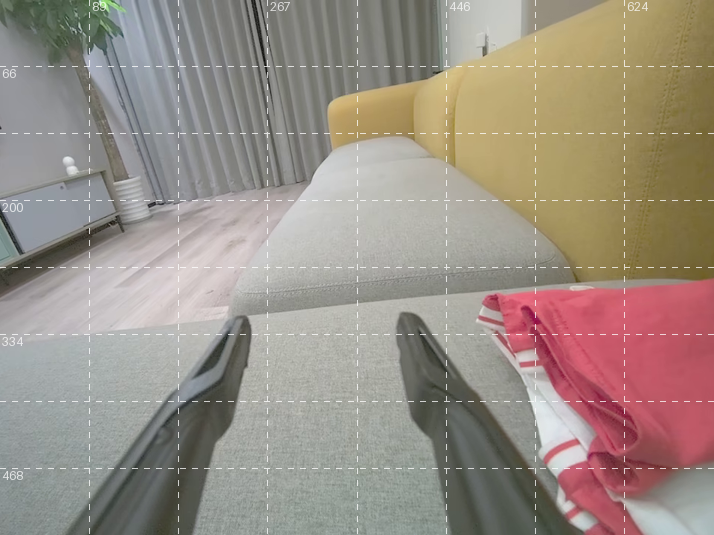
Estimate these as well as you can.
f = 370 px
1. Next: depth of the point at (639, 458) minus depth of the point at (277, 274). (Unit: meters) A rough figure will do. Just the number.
-0.45
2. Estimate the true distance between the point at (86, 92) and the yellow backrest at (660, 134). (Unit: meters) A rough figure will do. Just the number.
3.59
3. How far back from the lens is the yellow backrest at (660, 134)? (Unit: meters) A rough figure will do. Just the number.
0.46
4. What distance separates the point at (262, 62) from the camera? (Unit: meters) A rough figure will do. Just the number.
3.31
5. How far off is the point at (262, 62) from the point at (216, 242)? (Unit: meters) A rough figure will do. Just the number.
2.07
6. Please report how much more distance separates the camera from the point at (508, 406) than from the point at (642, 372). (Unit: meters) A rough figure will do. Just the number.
0.05
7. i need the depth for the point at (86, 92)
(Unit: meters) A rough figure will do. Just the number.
2.74
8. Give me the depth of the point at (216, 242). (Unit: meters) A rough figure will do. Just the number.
2.10
